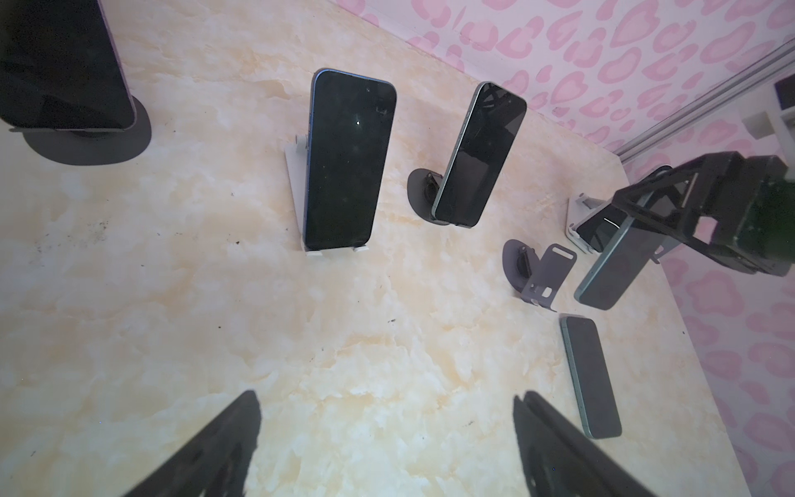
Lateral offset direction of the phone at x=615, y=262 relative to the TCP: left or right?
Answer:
right
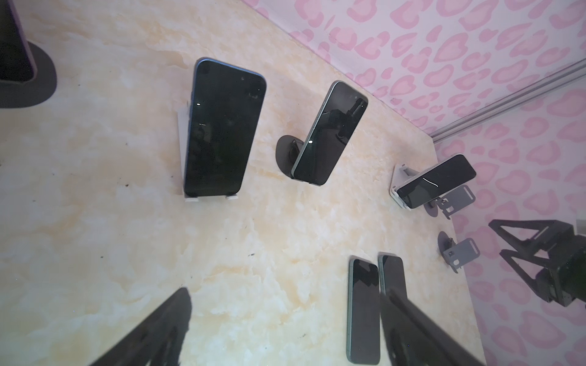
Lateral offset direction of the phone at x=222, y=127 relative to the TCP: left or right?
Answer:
left
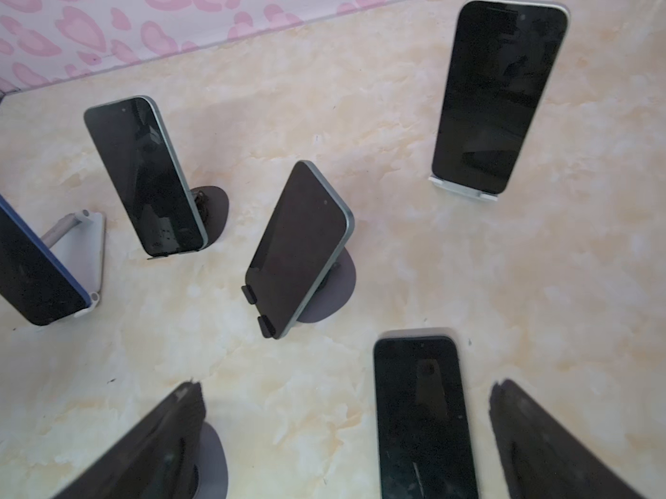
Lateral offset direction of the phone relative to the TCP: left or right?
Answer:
right
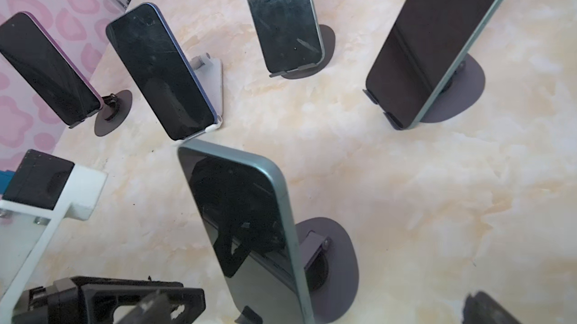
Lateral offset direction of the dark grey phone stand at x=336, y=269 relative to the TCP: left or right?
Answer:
right
